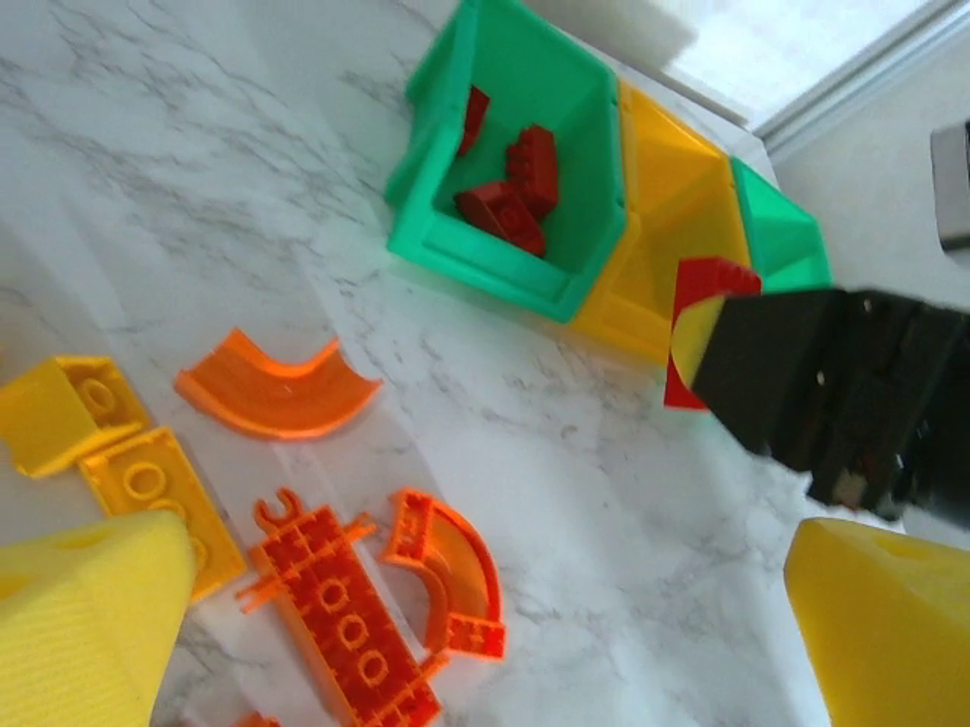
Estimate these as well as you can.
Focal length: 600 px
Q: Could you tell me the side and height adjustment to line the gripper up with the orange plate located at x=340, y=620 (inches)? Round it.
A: left 2; down 5
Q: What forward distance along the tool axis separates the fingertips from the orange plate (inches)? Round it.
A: 3
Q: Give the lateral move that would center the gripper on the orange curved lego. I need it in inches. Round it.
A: left 4
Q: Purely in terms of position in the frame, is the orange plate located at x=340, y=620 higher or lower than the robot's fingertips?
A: lower
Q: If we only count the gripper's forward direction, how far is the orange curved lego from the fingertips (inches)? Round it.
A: 6
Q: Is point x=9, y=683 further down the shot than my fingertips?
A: yes
